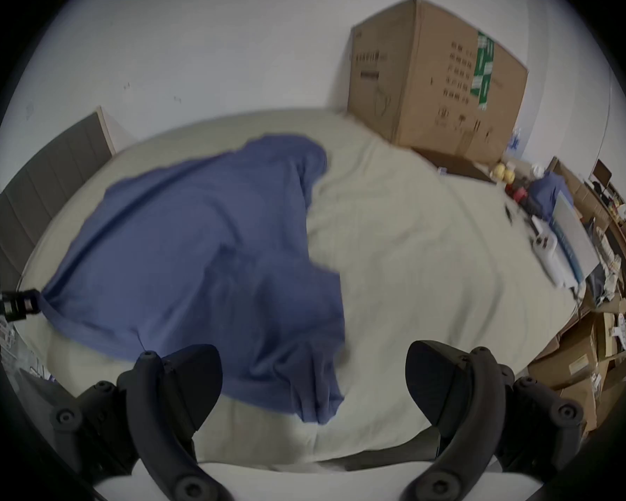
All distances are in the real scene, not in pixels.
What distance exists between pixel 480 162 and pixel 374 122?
0.418 m

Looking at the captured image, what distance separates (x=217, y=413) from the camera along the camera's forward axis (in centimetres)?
12.3

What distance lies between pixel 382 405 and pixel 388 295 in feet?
0.358

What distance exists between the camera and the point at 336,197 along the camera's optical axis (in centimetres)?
29.3

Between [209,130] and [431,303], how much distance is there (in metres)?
0.768

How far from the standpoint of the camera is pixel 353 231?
0.251m

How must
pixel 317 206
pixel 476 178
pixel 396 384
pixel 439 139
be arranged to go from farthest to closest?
pixel 439 139 → pixel 476 178 → pixel 317 206 → pixel 396 384

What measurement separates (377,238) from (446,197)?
201mm

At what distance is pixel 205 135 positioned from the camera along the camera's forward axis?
1.718 feet

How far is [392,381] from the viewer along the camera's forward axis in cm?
14.2

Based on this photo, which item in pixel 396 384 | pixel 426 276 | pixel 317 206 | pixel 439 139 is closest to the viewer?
pixel 396 384

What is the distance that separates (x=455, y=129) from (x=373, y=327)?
2.090ft

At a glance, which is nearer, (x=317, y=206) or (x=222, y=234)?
(x=222, y=234)

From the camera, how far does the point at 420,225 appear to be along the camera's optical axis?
26.1 cm

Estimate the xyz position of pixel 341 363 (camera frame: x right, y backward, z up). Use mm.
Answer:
(24, -155, -99)

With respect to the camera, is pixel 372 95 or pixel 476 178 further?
pixel 372 95

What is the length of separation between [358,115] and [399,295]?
30.07 inches

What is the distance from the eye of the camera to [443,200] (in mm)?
304

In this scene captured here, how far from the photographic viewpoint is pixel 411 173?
35.6 centimetres

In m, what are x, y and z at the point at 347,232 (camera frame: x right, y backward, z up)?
(0.043, -0.248, 0.022)

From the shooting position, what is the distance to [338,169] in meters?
0.348

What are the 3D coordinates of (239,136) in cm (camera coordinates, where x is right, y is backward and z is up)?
(-20.6, -47.7, 31.9)
